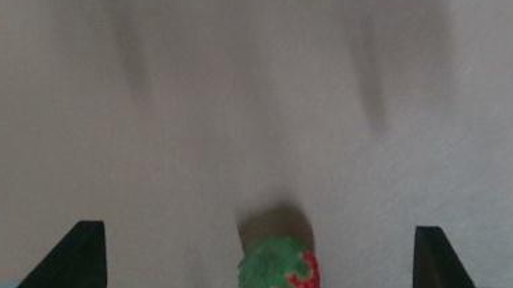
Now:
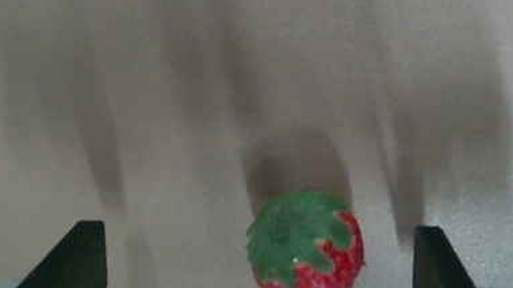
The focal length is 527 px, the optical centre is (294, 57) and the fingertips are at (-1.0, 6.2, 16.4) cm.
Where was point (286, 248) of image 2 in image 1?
[265, 279]
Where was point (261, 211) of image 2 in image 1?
[249, 250]
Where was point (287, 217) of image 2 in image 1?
[266, 256]
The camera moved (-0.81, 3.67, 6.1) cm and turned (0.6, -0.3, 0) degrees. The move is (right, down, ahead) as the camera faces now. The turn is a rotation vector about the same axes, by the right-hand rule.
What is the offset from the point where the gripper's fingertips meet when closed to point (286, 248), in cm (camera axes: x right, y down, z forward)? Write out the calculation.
In image 1: (265, 279)
Lens distortion: small
Corrected for the turn = (265, 279) rotated by (-0.6, 0.3, 0) degrees = (268, 285)
Shift in y = 285 - 248 = 37 px
Pixels from centre = 285 - 57 = 228 px
Depth = (focal length * move down - pixels from centre * move ahead) / shift = (527 * 3.67 - 228 * 6.1) / 37 = (1934.09 - 1390.8) / 37 = 543.29 / 37 = 14.7 cm
Right of the camera = (x - centre x) * depth / focal length = (286 - 294) * 14.7 / 527 = -0.2 cm
Down from the camera = (y - centre y) * depth / focal length = (248 - 57) * 14.7 / 527 = 5.3 cm
Offset = (right, down, depth) - fingertips = (-0.2, 5.3, 14.7) - (-1.0, 6.2, 16.4) = (0.8, -0.9, -1.7) cm
Would closing now pinch that exact spot? maybe
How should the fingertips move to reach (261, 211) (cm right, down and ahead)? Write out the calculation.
In image 1: (249, 250)
Lens distortion: small
Corrected for the turn = (249, 250) rotated by (-0.6, 0.3, 0) degrees = (252, 256)
Shift in y = 256 - 211 = 45 px
Pixels from centre = 256 - 57 = 199 px
Depth = (focal length * move down - pixels from centre * move ahead) / shift = (527 * 3.67 - 199 * 6.1) / 45 = (1934.09 - 1213.9) / 45 = 720.19 / 45 = 16.0 cm
Right of the camera = (x - centre x) * depth / focal length = (261 - 294) * 16.0 / 527 = -1.0 cm
Down from the camera = (y - centre y) * depth / focal length = (211 - 57) * 16.0 / 527 = 4.7 cm
Offset = (right, down, depth) - fingertips = (-1.0, 4.7, 16.0) - (-1.0, 6.2, 16.4) = (0.0, -1.5, -0.4) cm
Would closing now pinch that exact spot? maybe
